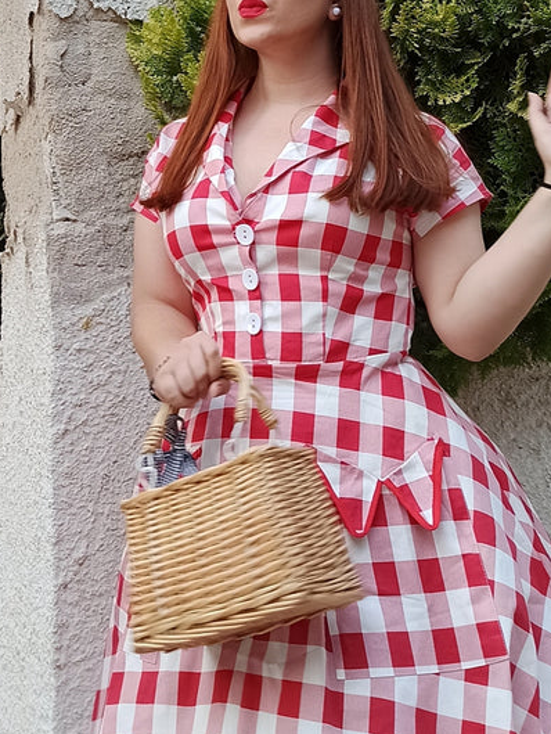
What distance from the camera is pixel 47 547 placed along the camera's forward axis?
2455 mm

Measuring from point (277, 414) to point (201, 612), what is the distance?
47 centimetres

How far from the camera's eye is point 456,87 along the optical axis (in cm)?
221

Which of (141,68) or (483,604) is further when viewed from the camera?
(141,68)

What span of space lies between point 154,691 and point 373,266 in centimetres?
74

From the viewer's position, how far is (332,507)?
4.77 feet

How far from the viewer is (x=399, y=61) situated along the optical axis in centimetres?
226

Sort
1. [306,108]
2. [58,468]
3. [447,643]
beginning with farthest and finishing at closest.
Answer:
[58,468] > [306,108] > [447,643]

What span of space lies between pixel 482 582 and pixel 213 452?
46cm

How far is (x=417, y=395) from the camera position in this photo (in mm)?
1831

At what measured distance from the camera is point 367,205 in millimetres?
1781

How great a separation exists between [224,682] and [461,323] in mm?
666

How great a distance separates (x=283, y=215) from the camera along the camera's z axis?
1.80 metres

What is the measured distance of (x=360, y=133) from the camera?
1.82 m

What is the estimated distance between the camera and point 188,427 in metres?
1.86

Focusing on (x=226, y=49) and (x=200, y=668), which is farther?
(x=226, y=49)

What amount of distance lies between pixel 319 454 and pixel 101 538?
901mm

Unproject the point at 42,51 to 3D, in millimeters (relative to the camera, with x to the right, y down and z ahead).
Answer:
(-559, -751, 2592)

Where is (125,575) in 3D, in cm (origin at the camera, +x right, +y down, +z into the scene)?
(-24, 32, 179)

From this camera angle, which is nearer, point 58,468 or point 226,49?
point 226,49

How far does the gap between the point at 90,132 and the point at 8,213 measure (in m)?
0.50

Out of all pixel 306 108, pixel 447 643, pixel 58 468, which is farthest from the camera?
pixel 58 468

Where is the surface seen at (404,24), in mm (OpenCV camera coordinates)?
(263, -695, 2195)
